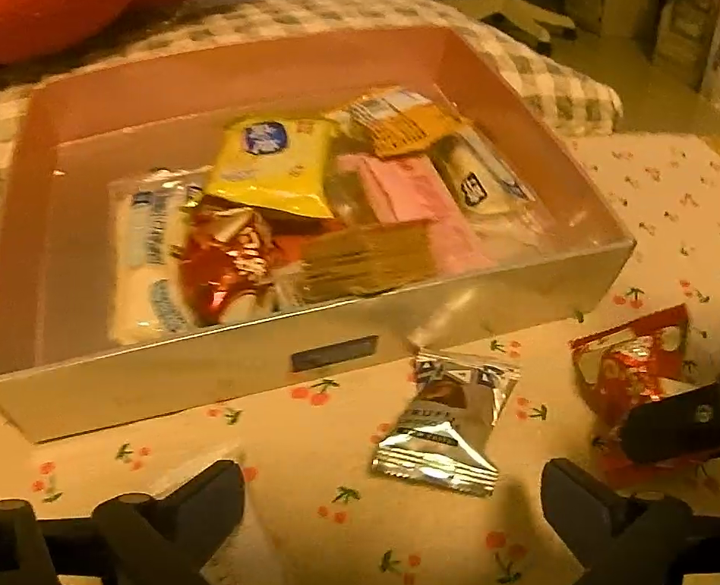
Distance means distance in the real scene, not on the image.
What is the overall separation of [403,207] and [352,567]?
0.462ft

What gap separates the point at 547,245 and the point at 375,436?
120 millimetres

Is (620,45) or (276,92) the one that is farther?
(620,45)

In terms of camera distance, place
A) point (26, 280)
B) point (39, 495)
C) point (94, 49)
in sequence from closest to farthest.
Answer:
point (39, 495), point (26, 280), point (94, 49)

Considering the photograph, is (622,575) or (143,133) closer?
(622,575)

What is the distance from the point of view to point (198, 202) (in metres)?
0.230

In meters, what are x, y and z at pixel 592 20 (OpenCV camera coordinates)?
(0.905, -1.112, 1.941)

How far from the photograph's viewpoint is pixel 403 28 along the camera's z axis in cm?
31.5

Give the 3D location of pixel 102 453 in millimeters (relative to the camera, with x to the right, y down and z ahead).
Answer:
(-97, 58, 189)

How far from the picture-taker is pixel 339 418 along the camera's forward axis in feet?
0.648

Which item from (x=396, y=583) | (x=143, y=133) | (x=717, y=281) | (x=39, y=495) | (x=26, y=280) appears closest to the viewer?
(x=396, y=583)

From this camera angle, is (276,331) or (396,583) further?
(276,331)

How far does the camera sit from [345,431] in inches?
7.59

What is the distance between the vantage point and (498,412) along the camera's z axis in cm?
18.8

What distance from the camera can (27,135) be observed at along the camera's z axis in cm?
24.7

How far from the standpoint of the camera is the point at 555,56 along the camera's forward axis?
166.6cm

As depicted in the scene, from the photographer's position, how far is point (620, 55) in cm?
173.7

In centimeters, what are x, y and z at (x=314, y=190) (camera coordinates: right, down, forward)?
(-1.9, -4.3, 23.6)

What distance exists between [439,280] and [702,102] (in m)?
1.718

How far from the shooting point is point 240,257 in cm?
20.3

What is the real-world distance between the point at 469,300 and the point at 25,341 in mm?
177

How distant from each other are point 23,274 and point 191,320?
9.1 centimetres

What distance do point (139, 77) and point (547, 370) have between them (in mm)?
264
